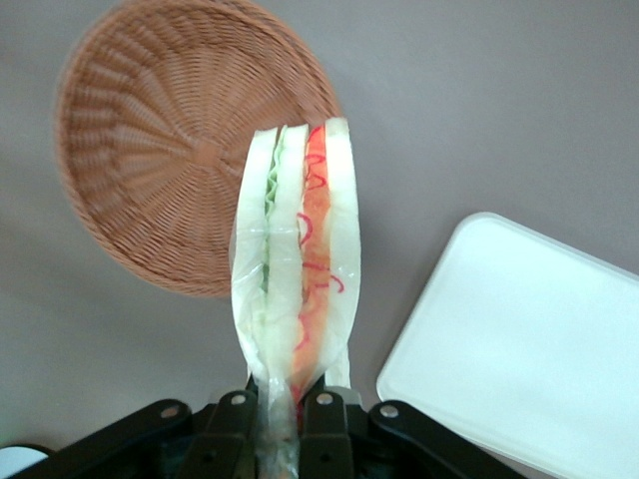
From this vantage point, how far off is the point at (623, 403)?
0.469 m.
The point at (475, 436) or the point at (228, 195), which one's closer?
The point at (228, 195).
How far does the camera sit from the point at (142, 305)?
0.484 m.
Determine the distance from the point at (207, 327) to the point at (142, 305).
0.086 m.
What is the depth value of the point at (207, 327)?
0.485 m.
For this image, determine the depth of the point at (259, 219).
0.162 m.
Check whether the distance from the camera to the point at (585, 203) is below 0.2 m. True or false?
False.
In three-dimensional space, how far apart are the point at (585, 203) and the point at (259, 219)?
0.404 m.
